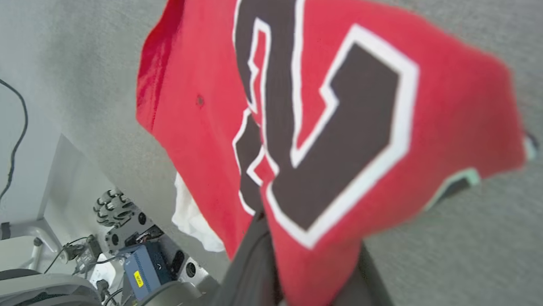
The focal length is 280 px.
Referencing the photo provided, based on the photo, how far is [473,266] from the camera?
0.124 m

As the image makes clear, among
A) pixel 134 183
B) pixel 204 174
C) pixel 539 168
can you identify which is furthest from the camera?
pixel 134 183

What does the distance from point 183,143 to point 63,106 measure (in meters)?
0.231

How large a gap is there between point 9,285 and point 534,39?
19.49 inches

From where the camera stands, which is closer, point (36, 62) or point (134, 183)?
point (134, 183)

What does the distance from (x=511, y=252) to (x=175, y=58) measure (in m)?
0.231

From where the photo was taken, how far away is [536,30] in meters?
0.109

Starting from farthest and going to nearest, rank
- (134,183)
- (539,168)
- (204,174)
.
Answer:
(134,183)
(204,174)
(539,168)

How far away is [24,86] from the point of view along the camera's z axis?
1.353 ft

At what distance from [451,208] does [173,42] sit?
0.678 ft

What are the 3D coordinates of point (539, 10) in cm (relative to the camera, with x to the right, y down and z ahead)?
(11.6, -6.2, 10.9)

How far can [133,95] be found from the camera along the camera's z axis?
0.850 feet

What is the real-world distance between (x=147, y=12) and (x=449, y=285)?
28.9cm

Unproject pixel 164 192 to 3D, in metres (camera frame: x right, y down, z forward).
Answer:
(-0.091, 0.034, 0.247)

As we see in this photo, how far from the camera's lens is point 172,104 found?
0.690 feet

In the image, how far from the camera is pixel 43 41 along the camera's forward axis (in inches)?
14.36

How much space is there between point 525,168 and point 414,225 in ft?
0.182

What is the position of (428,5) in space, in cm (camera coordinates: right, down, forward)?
(7.7, -7.3, 13.2)

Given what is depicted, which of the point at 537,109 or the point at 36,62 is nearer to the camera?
the point at 537,109

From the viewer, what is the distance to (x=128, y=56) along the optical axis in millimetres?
261

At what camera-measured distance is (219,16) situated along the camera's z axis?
172 millimetres

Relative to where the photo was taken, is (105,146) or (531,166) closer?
(531,166)

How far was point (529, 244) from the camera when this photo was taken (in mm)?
112
